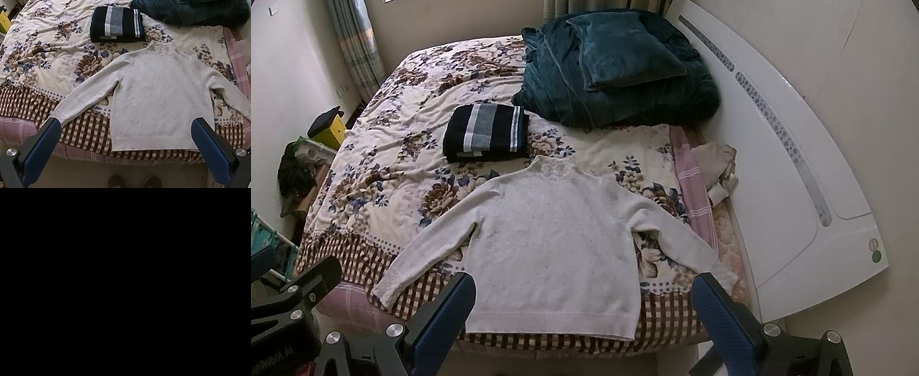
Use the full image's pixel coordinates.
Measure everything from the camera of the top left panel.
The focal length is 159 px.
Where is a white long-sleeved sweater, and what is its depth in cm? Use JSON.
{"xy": [157, 92], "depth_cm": 71.0}
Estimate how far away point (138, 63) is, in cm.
80.9
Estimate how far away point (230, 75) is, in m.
0.773
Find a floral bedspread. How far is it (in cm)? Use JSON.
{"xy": [51, 26], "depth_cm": 100.9}
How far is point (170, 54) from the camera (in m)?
0.843
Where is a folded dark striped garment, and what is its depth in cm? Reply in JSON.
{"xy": [117, 24], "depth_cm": 86.3}
